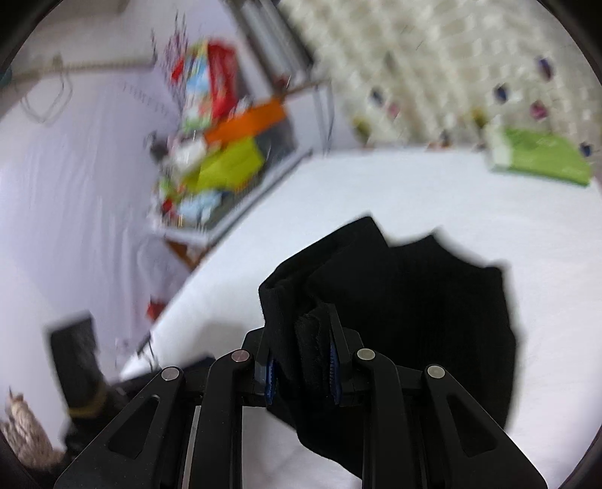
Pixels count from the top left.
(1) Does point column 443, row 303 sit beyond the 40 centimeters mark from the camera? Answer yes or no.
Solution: no
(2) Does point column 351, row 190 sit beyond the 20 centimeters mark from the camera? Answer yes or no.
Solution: yes
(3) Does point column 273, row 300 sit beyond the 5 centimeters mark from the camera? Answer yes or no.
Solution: yes
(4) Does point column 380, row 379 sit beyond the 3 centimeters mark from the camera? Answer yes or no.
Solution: yes
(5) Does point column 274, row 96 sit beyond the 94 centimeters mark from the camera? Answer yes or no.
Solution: no
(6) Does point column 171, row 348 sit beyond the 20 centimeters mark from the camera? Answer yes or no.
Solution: yes
